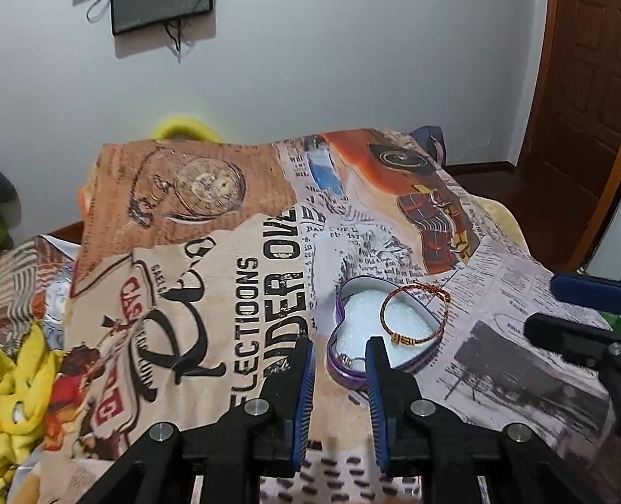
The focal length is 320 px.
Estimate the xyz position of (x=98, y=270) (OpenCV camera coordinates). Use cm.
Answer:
(-34.0, 2.5, 42.4)

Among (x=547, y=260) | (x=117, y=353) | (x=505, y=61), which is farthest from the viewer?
(x=505, y=61)

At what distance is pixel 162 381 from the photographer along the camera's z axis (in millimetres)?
222

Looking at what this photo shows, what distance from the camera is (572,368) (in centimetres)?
21.4

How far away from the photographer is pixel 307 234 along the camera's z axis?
0.37 metres

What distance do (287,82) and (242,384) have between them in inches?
51.19

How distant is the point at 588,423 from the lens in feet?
0.53

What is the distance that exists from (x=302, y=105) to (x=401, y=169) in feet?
2.82

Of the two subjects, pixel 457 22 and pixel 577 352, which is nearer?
pixel 577 352

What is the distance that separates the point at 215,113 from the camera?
47.84 inches

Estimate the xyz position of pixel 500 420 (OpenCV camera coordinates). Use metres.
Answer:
(0.150, 0.135, 0.195)

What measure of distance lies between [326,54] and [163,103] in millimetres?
717

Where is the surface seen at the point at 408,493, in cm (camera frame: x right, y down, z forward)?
(6.4, 16.7, 16.5)

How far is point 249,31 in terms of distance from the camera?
40.85 inches

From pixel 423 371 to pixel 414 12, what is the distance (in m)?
1.58

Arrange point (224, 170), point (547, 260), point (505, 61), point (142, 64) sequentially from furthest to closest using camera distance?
point (505, 61) → point (547, 260) → point (142, 64) → point (224, 170)

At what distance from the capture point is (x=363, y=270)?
0.35 metres

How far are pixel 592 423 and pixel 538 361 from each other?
8.8cm

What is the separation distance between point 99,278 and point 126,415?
0.29 metres

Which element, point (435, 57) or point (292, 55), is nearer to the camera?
point (292, 55)

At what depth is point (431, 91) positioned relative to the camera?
1442 millimetres

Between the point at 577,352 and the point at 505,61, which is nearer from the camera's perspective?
the point at 577,352

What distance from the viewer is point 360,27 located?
3.743ft
